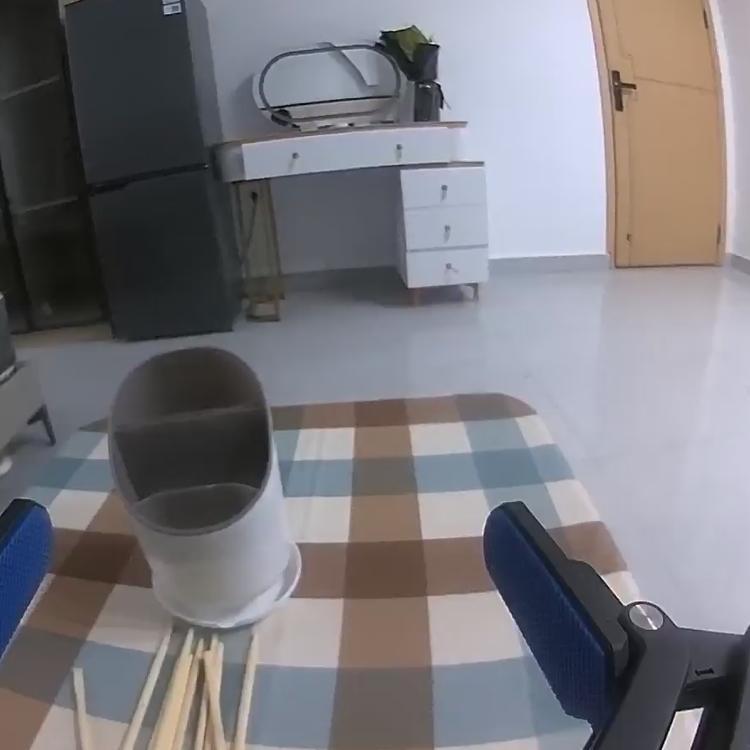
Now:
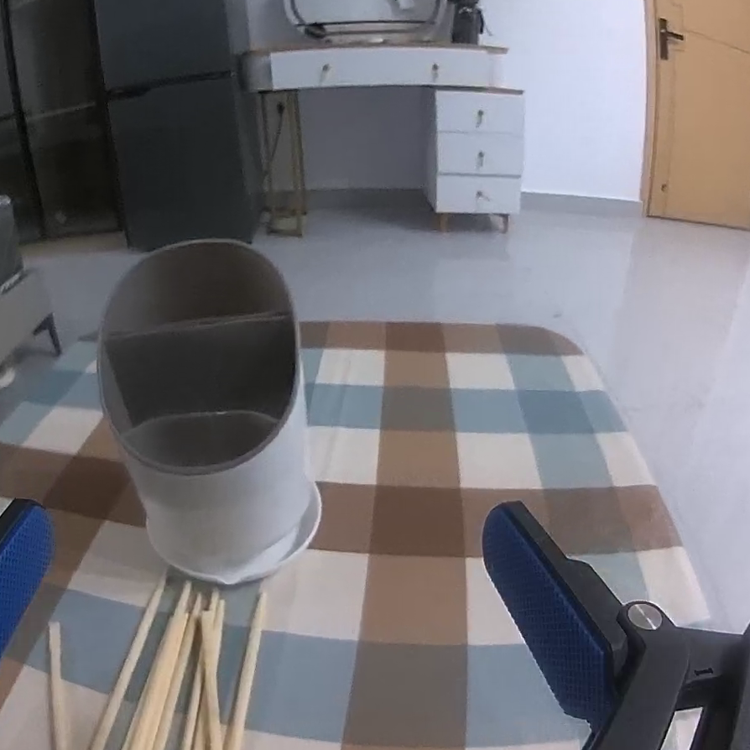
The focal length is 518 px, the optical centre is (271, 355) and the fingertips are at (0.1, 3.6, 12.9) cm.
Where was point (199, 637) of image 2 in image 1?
[203, 673]
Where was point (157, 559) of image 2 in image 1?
[163, 612]
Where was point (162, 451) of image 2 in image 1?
[165, 518]
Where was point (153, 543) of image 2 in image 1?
[159, 598]
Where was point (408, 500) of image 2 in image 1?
[377, 553]
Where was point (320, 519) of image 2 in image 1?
[300, 573]
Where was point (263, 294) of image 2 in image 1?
[239, 389]
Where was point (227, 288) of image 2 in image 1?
[210, 386]
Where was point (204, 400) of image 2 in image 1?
[196, 477]
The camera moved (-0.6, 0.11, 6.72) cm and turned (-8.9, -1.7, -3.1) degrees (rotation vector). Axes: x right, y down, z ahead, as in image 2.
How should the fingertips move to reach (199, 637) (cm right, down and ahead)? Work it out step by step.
Same point in image 1: (203, 673)
Lens distortion: too large to triangulate
Depth ≈ 26.6 cm
Right of the camera ≈ -4.2 cm
Down from the camera ≈ 16.4 cm
Offset = (right, down, depth) - fingertips = (-4.2, 16.4, 26.6) - (0.1, 3.6, 12.9) = (-4.3, 12.8, 13.7) cm
Between the fingers? no
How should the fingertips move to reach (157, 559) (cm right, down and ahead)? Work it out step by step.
Same point in image 1: (163, 612)
Lens distortion: too large to triangulate
Depth ≈ 32.1 cm
Right of the camera ≈ -7.6 cm
Down from the camera ≈ 13.6 cm
Offset = (right, down, depth) - fingertips = (-7.6, 13.6, 32.1) - (0.1, 3.6, 12.9) = (-7.7, 10.0, 19.2) cm
Between the fingers? no
